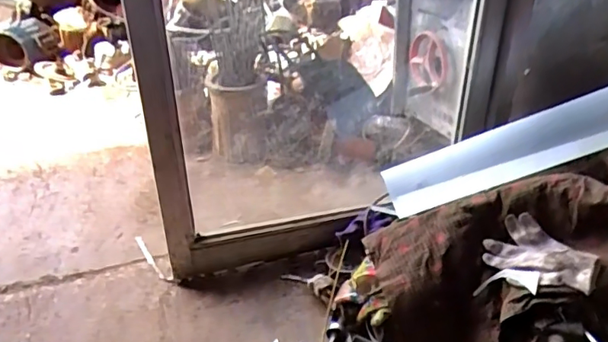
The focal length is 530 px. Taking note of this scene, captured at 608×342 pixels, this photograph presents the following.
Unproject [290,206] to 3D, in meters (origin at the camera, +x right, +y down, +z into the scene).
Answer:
(-0.036, 0.099, 1.511)

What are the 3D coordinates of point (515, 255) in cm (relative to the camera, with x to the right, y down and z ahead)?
(39.3, 15.7, 96.1)

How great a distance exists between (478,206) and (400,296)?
22.7 centimetres

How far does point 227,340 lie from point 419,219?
1.556ft

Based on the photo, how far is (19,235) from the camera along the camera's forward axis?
4.757ft

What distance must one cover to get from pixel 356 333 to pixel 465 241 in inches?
12.08

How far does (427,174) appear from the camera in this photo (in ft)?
3.73

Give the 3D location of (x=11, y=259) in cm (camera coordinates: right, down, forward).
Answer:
(-71.8, 21.9, 137.7)

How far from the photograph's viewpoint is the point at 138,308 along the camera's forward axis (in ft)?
3.99

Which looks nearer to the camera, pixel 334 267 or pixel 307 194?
pixel 334 267

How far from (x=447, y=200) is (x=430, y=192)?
0.04m

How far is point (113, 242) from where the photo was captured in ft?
4.74

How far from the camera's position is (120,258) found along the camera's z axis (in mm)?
1356

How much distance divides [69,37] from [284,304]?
6.726ft

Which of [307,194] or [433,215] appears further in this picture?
[307,194]

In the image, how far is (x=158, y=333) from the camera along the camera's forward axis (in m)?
1.16

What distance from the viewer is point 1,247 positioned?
1.42 m

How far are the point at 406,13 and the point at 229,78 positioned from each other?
1.796 feet

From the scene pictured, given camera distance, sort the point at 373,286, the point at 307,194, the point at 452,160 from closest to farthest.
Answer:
the point at 373,286
the point at 452,160
the point at 307,194

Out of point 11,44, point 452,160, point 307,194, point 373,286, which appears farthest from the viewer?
point 11,44

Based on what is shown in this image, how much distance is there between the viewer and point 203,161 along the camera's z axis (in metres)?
1.70

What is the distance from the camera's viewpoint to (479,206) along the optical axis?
0.99 meters
